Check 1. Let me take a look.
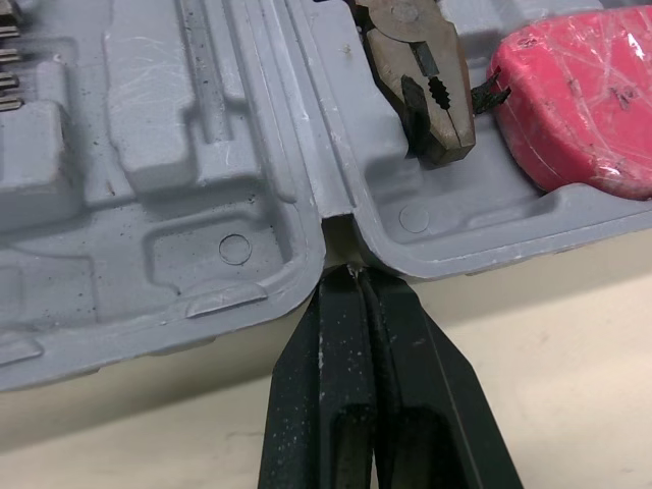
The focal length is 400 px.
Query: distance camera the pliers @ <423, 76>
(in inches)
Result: ~4.1 inches
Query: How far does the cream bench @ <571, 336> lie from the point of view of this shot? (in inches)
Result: ~4.3 inches
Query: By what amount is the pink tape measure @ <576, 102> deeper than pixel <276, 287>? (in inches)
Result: ~0.9 inches
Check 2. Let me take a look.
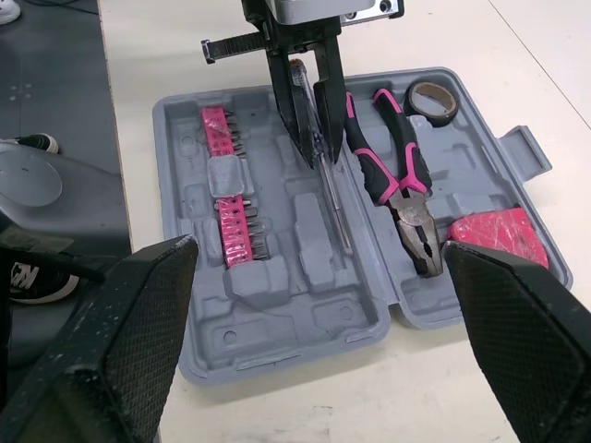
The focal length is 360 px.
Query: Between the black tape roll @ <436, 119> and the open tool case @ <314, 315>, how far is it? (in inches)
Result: ~7.1 inches
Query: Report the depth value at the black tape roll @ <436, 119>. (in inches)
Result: ~11.0 inches
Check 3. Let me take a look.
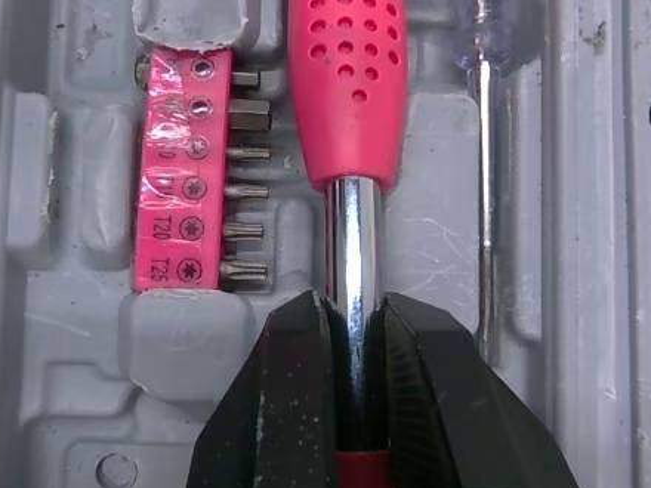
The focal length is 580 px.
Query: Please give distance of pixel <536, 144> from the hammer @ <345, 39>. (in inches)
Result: ~1.6 inches
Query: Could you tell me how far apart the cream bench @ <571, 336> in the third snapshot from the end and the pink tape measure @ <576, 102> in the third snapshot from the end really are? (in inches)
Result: ~2.5 inches
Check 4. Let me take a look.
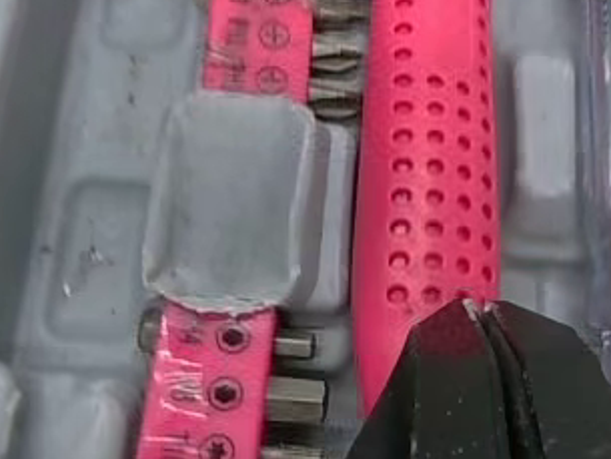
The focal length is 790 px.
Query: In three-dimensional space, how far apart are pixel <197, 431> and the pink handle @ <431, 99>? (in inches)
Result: ~2.3 inches
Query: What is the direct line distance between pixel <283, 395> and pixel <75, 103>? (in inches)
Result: ~2.4 inches
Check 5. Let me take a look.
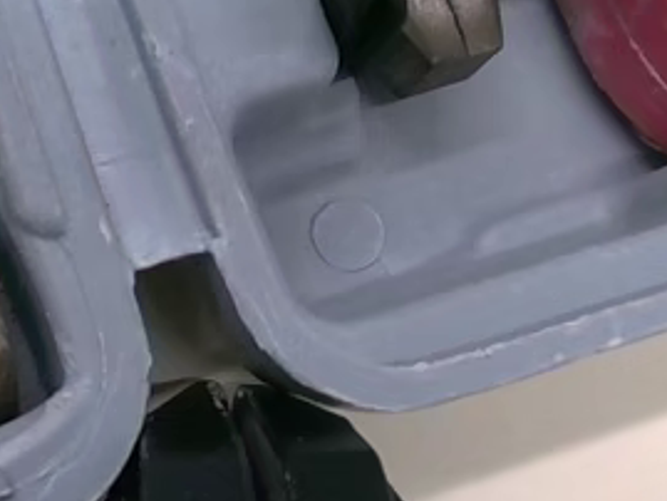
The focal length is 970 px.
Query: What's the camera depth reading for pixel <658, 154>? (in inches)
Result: ~4.9 inches
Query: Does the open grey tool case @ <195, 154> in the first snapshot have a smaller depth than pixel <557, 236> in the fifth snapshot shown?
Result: Yes
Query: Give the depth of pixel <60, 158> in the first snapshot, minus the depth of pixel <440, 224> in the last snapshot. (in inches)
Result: -0.9 inches
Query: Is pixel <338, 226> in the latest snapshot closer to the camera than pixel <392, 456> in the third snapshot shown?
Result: No
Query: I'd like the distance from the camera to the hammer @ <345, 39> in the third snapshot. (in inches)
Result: ~4.0 inches
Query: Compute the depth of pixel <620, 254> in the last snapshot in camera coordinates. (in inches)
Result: ~4.1 inches
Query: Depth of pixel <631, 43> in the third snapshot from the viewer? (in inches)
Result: ~4.4 inches
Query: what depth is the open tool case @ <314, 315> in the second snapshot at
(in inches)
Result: ~8.7 inches
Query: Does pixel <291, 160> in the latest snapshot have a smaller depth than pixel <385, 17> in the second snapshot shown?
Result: Yes
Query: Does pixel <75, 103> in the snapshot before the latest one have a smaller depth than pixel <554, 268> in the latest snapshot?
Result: No
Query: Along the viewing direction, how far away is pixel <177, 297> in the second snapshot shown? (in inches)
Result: ~3.3 inches
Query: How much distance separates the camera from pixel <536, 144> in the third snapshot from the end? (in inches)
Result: ~4.4 inches
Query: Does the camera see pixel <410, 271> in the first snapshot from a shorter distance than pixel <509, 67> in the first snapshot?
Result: Yes
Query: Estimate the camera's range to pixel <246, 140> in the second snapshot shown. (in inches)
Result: ~10.4 inches
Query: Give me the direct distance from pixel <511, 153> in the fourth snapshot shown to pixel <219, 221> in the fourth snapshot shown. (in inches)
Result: ~1.8 inches
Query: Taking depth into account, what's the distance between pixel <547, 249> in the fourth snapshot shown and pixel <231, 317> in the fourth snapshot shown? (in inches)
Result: ~1.9 inches
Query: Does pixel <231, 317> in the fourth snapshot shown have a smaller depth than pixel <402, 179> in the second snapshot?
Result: Yes
